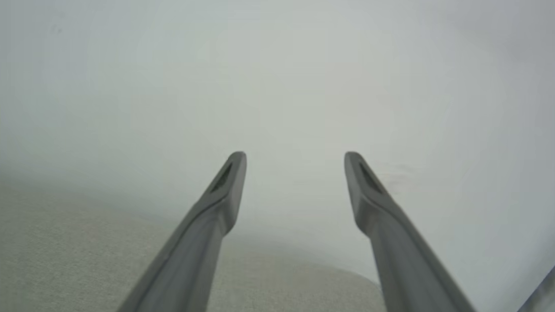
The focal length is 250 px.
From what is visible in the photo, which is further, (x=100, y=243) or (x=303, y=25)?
(x=303, y=25)

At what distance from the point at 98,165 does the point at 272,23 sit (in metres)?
0.474

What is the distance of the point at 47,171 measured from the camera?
56.7 centimetres

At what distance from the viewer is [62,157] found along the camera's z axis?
554 mm

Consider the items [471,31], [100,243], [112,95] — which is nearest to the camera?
[100,243]

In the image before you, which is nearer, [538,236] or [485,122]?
[485,122]

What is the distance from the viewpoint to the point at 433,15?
1.384 feet

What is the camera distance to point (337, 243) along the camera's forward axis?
1.927 ft

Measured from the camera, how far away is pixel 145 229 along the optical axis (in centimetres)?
40.4

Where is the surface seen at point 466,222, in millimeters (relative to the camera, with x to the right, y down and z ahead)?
(443, 156, 557)

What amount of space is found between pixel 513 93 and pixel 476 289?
0.510 m

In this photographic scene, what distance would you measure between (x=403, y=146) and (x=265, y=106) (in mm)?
299

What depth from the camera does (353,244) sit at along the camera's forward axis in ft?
1.926

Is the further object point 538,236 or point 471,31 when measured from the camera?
point 538,236

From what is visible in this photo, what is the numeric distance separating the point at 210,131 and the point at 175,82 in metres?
0.116

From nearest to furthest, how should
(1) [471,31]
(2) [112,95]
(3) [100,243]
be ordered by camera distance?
(3) [100,243] < (1) [471,31] < (2) [112,95]

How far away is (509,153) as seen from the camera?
498mm

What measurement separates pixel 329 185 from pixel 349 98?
7.50 inches

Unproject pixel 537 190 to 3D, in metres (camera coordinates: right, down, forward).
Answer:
(0.599, 0.081, 0.522)

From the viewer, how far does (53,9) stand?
458 mm

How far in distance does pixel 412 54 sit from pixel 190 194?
539mm

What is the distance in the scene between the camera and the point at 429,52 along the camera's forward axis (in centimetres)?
44.3

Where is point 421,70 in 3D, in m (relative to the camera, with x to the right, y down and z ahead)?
(0.277, -0.166, 0.454)
